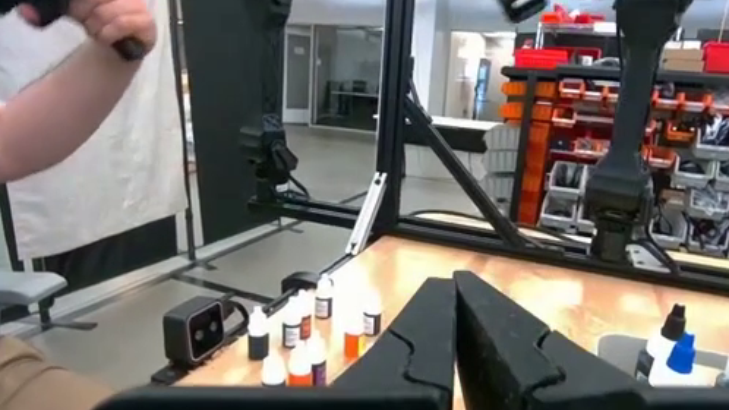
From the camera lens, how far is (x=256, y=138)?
85.5 centimetres

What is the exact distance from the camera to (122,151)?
2.298 metres

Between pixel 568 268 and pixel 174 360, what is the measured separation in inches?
21.37

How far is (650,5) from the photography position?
579 mm

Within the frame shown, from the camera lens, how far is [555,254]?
0.702 metres

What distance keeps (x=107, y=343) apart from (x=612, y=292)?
1929 mm

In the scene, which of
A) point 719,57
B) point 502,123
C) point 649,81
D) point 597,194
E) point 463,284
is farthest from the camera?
point 502,123

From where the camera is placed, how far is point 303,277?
2.006 feet

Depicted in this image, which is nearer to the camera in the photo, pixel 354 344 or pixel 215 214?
pixel 354 344

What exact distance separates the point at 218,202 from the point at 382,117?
92.13 inches

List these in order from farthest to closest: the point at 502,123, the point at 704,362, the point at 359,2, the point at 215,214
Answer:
1. the point at 359,2
2. the point at 215,214
3. the point at 502,123
4. the point at 704,362

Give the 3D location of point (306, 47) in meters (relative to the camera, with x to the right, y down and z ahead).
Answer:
(-0.574, -1.595, 4.882)

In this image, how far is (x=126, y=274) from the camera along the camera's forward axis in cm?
244.0

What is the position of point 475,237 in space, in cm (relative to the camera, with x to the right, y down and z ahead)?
(18.0, 5.4, 75.8)

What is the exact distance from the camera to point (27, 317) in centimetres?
213.4

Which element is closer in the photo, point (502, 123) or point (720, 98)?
point (720, 98)

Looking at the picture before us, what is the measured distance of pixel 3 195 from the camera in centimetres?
189.4

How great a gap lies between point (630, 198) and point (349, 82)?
4.357m

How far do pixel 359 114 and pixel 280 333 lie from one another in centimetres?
441.6

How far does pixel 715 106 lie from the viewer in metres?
1.796

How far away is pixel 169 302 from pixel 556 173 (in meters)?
1.973

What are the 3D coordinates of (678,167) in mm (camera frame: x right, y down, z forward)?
(1343, -160, 1910)

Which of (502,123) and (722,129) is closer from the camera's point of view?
(722,129)
